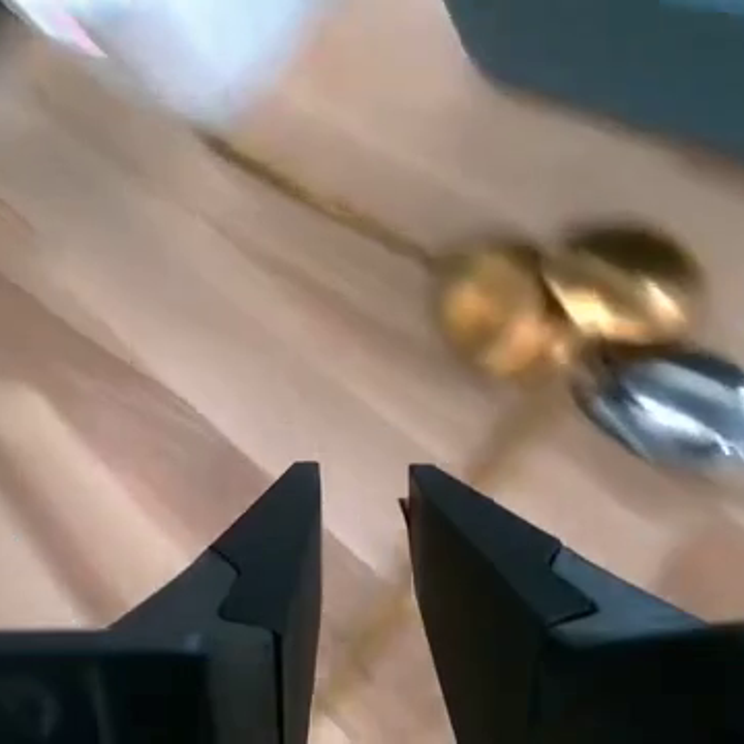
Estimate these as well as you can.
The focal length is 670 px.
required lateral move for the sixth teal-handled spoon at pixel (678, 414): Right
TCP to the sixth teal-handled spoon at pixel (678, 414) along tool axis: 9.3cm
